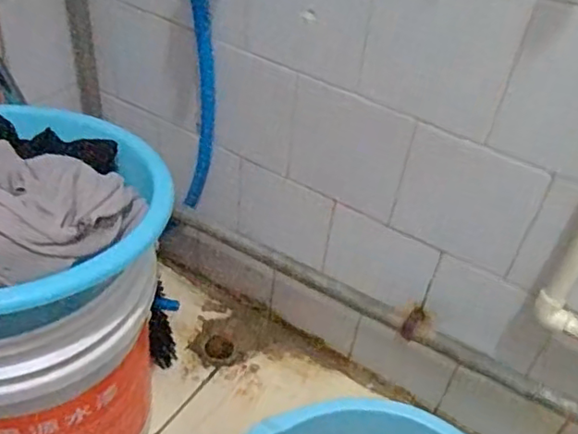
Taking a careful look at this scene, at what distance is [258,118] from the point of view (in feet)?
2.59

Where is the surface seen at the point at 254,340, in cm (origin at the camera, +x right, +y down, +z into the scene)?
(-5.6, 20.4, 98.9)

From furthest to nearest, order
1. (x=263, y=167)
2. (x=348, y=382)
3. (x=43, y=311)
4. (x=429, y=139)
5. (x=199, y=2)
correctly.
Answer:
(x=348, y=382) → (x=263, y=167) → (x=199, y=2) → (x=429, y=139) → (x=43, y=311)

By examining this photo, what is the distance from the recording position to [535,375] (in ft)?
2.46

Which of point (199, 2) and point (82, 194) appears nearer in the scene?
point (82, 194)

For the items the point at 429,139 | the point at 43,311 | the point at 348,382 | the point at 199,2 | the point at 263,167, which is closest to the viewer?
the point at 43,311

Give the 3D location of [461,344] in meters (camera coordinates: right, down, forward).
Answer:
(0.212, 0.157, 0.736)

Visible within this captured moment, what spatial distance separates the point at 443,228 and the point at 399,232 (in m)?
0.06

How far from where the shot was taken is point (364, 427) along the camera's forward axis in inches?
28.92

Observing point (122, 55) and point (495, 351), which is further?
point (122, 55)

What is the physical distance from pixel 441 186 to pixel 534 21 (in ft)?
0.65

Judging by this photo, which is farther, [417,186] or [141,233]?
[417,186]

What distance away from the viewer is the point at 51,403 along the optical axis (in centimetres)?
59.3

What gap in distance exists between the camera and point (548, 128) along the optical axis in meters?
0.59

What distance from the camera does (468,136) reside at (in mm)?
640

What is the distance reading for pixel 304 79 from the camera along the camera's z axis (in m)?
0.72

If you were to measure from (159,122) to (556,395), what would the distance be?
0.63 m

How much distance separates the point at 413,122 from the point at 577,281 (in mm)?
238

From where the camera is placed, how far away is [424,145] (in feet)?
2.22

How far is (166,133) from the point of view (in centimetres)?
89.4

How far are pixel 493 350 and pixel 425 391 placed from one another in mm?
194

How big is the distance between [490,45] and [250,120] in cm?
32.0

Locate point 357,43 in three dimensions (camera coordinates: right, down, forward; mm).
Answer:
(72, -179, 661)
